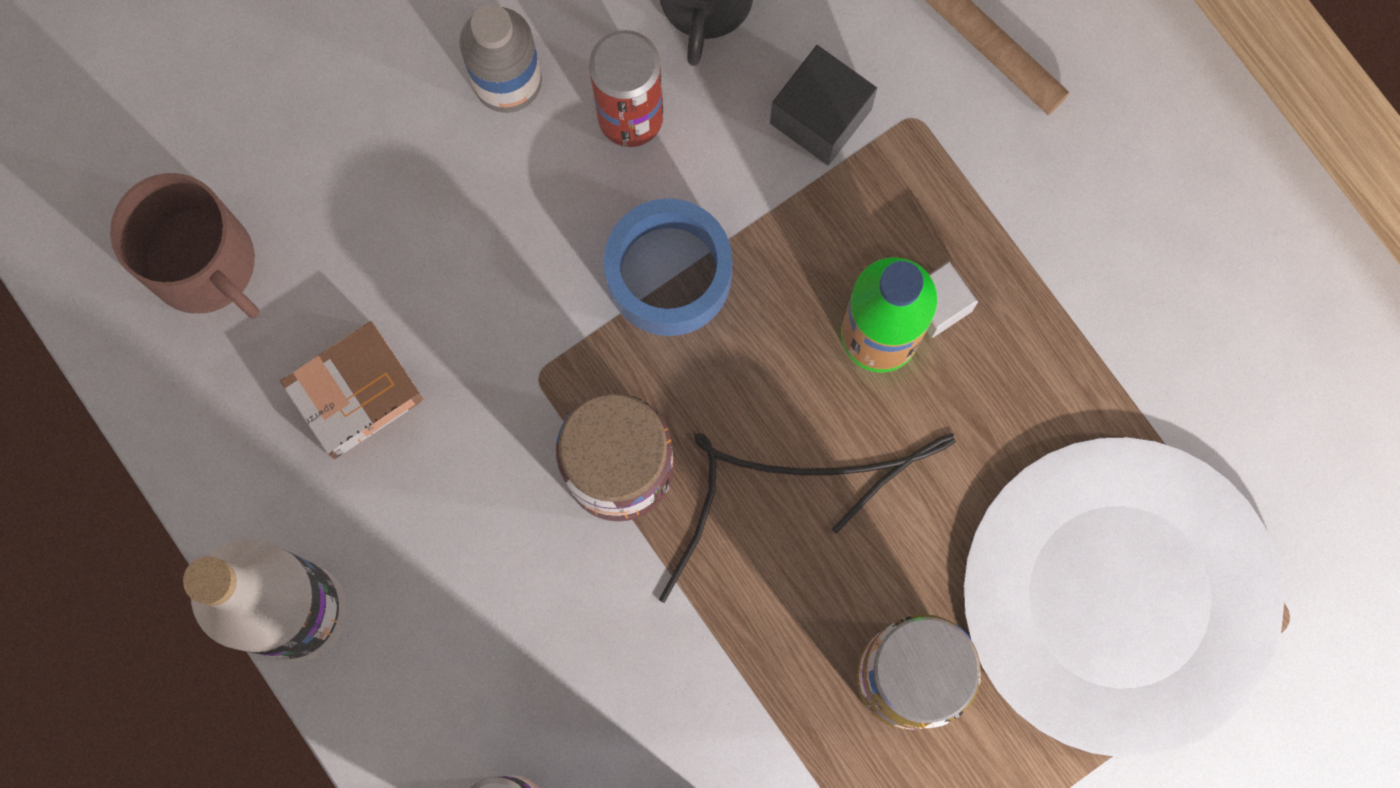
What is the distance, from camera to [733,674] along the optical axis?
1.600 meters

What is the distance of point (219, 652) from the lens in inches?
96.85

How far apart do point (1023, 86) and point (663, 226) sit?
0.307 meters

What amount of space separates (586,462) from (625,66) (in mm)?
295

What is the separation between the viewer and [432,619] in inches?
63.27

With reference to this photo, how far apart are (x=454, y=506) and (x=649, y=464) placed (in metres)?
0.196

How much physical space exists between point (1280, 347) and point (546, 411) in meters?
0.580

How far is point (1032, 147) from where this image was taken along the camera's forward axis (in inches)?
65.75

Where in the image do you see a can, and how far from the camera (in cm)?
(627, 88), 153.9 cm

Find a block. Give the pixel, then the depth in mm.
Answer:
[822,105], 1615 mm

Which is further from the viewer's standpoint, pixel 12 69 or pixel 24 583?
pixel 24 583

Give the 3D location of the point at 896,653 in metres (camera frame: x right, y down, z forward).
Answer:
(0.137, 0.182, 1.459)

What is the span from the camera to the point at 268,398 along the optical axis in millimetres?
1637

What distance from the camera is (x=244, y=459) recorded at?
162.8 cm

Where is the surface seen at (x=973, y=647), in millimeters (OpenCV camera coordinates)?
(192, 178, 1461)

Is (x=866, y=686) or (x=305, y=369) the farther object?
(x=305, y=369)

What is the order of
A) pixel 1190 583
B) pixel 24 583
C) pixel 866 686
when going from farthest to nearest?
1. pixel 24 583
2. pixel 1190 583
3. pixel 866 686

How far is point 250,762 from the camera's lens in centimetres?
243.8

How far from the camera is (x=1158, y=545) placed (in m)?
1.611
